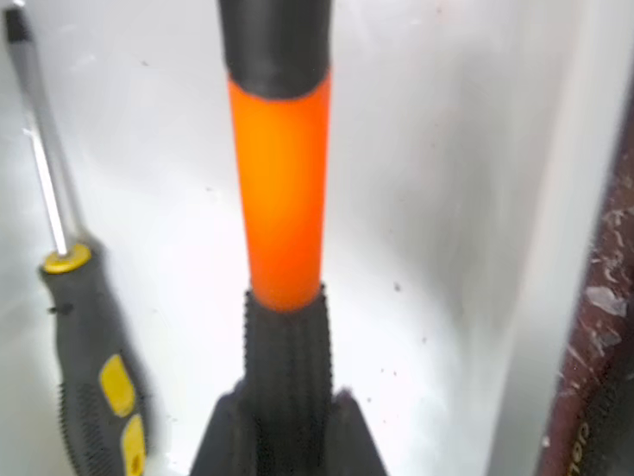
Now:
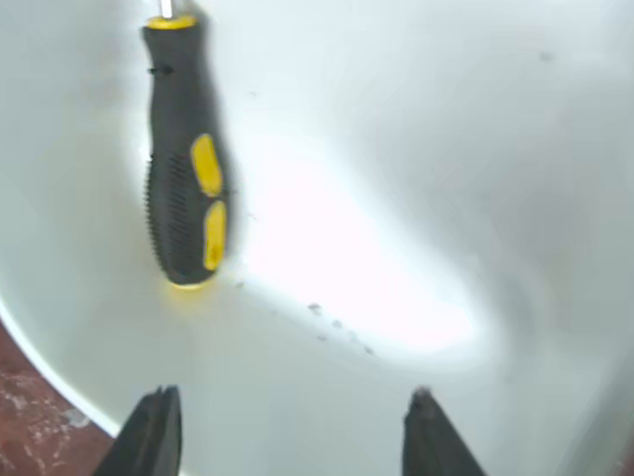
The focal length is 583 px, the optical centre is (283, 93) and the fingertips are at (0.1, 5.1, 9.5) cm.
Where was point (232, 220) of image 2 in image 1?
[151, 425]
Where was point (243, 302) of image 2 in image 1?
out of view
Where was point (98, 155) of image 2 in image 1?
[15, 378]
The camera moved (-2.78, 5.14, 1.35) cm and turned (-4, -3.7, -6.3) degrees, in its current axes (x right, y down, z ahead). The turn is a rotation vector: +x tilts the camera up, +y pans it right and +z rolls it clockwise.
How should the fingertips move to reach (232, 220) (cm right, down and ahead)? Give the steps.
Match in image 1: (151, 425)
Lens distortion: small, but non-square pixels can throw off triangulation
Depth ≈ 19.5 cm
Right of the camera ≈ -1.7 cm
Down from the camera ≈ 4.0 cm
From the fingertips = (right, down, depth) - fingertips = (-1.7, 4.0, 19.5) - (0.1, 5.1, 9.5) = (-1.8, -1.1, 10.0) cm
Between the fingers? no
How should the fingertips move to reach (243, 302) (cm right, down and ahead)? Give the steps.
Match in image 1: out of view, so can't triangulate
Depth ≈ 19.2 cm
Right of the camera ≈ -1.3 cm
Down from the camera ≈ 6.4 cm
From the fingertips = (right, down, depth) - fingertips = (-1.3, 6.4, 19.2) - (0.1, 5.1, 9.5) = (-1.4, 1.3, 9.7) cm
Between the fingers? no
